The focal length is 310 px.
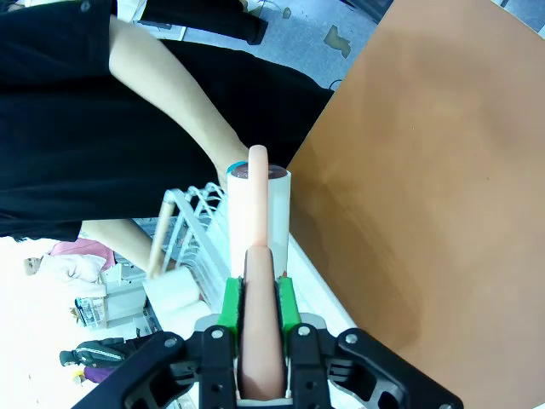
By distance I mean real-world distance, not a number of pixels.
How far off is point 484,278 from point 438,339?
0.124 meters

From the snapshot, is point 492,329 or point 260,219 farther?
point 492,329

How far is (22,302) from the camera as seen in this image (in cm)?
312.7

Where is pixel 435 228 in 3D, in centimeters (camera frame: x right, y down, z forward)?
(22.4, 2.5, 39.2)

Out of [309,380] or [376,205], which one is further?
[376,205]

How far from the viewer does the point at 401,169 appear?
424mm

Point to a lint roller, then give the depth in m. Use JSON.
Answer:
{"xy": [257, 209], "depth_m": 0.190}

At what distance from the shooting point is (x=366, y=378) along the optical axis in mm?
99

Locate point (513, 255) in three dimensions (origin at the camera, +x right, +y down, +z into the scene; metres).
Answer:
(0.300, 0.055, 0.304)

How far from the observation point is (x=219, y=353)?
0.325 ft

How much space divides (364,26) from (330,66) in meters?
0.247

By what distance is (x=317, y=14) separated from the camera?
129.1cm

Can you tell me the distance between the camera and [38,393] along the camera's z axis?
8.591ft

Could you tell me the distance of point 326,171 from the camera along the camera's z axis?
0.539 m

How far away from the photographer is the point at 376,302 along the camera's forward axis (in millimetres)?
486

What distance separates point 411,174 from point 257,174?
306 millimetres

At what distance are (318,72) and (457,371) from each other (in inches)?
52.46

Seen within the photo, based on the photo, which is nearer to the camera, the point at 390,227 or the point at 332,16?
the point at 390,227
